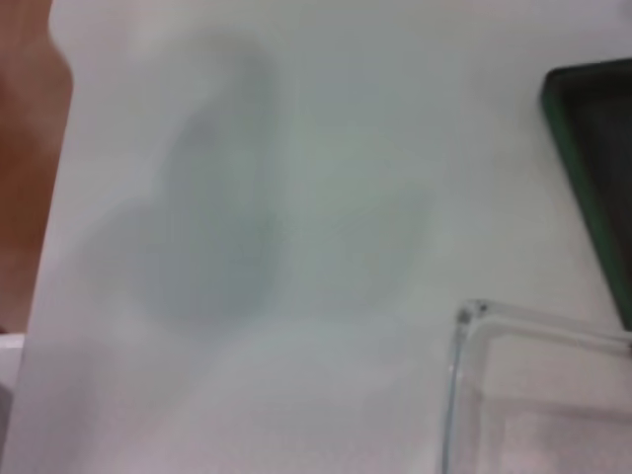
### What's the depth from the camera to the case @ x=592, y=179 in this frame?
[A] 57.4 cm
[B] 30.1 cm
B

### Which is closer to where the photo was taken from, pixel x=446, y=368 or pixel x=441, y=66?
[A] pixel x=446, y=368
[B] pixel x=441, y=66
A

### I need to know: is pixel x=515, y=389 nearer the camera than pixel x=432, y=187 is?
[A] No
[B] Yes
B

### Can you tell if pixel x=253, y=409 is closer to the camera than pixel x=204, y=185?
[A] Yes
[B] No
A

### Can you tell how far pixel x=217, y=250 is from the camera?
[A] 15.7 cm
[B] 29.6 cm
B

